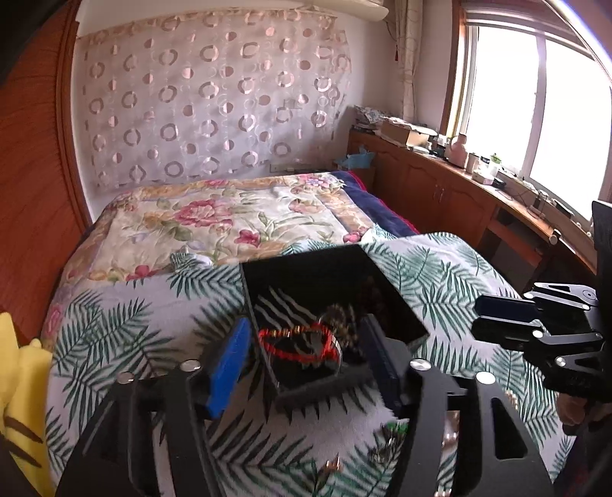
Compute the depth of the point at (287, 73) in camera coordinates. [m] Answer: 1.443
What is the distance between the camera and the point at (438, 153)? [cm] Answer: 144.6
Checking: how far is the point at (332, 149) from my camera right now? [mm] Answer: 2012
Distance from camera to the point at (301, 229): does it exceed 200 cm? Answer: No
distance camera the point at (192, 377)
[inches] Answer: 2.6
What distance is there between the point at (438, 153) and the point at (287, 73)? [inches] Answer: 52.7
